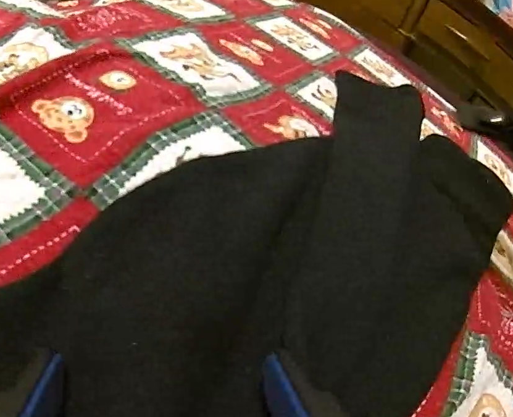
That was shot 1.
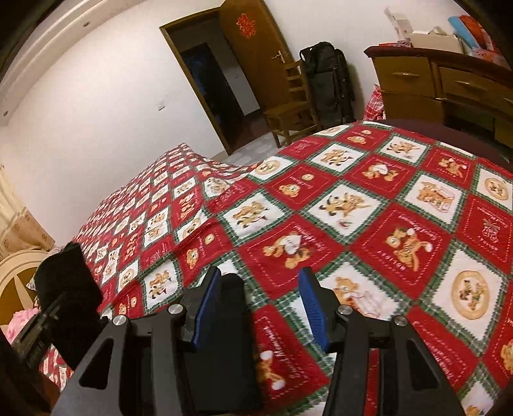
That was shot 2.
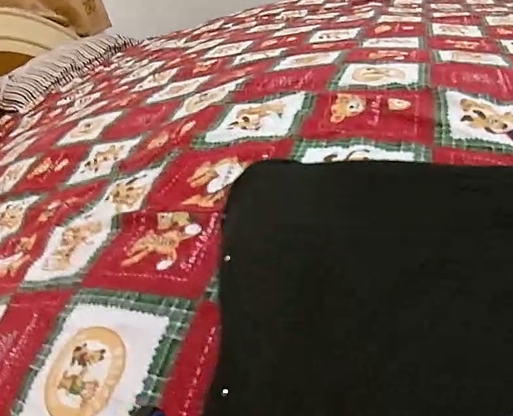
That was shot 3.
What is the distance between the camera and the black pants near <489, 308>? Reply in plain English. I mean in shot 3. Relative to the camera, the black pants near <489, 308> sit at a depth of 10.2 centimetres.
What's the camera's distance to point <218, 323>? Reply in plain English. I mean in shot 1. Point <218, 323> sits 12.9 centimetres from the camera.
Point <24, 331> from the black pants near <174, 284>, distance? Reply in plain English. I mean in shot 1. The estimated distance from the black pants near <174, 284> to point <24, 331> is 5.6 centimetres.
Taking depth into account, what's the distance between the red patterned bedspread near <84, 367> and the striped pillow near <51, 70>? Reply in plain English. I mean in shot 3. The distance separating the red patterned bedspread near <84, 367> and the striped pillow near <51, 70> is roughly 137.0 centimetres.
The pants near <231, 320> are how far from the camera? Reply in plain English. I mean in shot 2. The estimated depth of the pants near <231, 320> from the camera is 16.5 centimetres.
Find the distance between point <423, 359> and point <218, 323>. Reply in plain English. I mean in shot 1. Taking depth into account, point <423, 359> and point <218, 323> are 10.4 centimetres apart.
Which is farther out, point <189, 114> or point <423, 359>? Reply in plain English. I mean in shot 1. Comparing how far point <189, 114> and point <423, 359> are from the camera, the farther is point <189, 114>.
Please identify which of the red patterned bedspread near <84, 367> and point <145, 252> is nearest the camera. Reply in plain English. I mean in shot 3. Of the two, the red patterned bedspread near <84, 367> and point <145, 252>, the one nearest the camera is the red patterned bedspread near <84, 367>.
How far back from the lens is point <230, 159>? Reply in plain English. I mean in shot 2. The camera is separated from point <230, 159> by 238.8 centimetres.
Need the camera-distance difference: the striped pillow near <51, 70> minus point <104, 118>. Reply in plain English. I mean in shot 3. The striped pillow near <51, 70> sits deeper in the scene than point <104, 118>, by 67.2 centimetres.
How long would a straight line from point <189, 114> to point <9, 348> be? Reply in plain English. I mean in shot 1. Measured in 3D, the distance from point <189, 114> to point <9, 348> is 15.4 centimetres.
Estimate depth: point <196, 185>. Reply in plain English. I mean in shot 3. The camera's distance to point <196, 185> comes out to 28.3 centimetres.
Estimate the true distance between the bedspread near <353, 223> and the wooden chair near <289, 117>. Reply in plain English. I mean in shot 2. The direct distance between the bedspread near <353, 223> and the wooden chair near <289, 117> works out to 171.8 centimetres.
